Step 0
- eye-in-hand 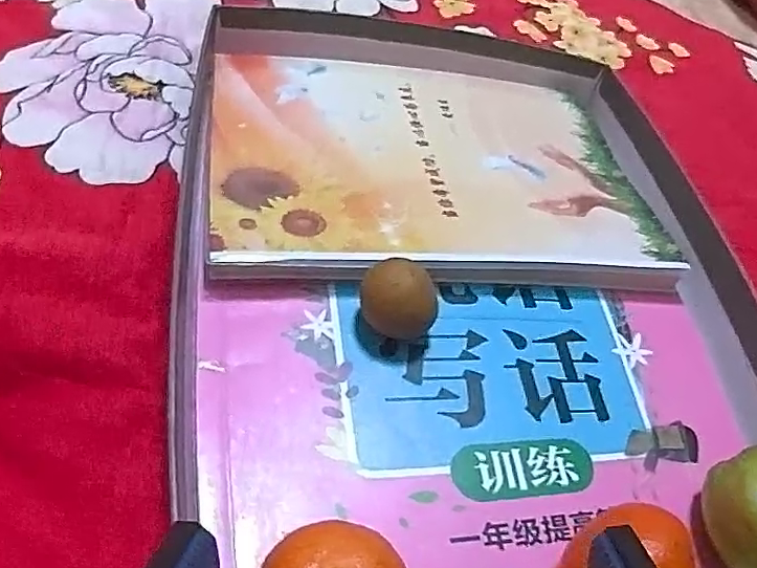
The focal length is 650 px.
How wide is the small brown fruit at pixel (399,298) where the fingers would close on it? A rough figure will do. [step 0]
Probably around 26 millimeters.
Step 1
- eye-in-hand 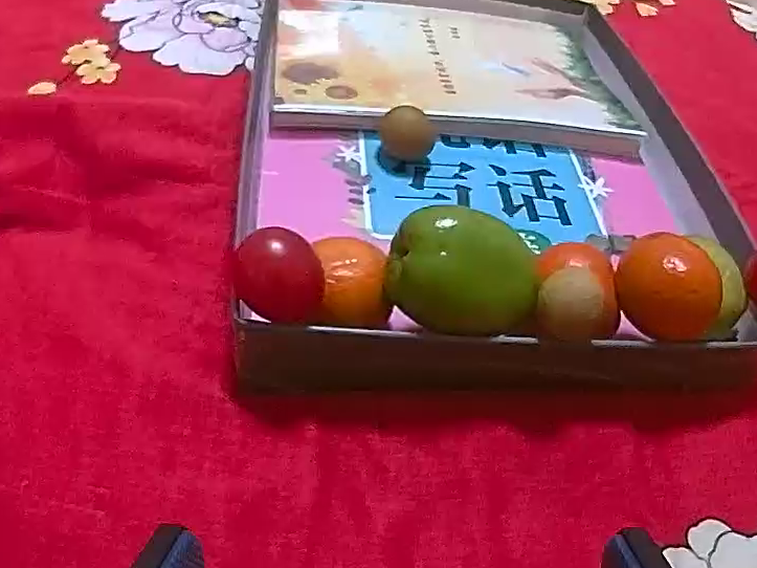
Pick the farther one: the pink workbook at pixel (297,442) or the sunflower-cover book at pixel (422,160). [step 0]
The sunflower-cover book, by depth.
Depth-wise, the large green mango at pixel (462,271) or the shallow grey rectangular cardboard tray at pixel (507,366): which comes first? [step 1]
Going with the large green mango.
